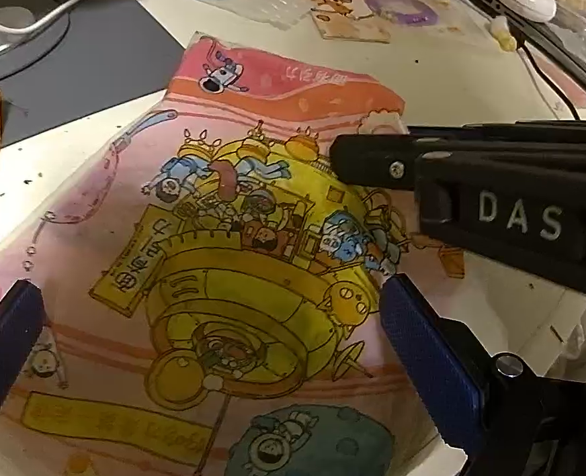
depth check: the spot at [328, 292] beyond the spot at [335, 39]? Nope
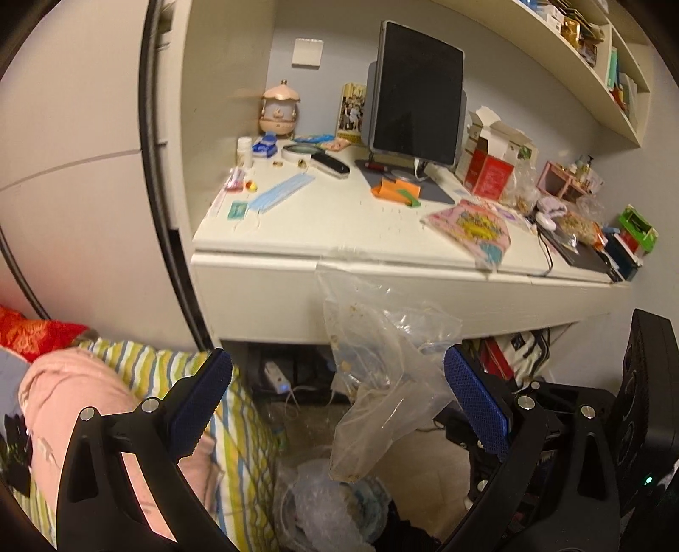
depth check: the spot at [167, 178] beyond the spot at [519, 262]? Nope
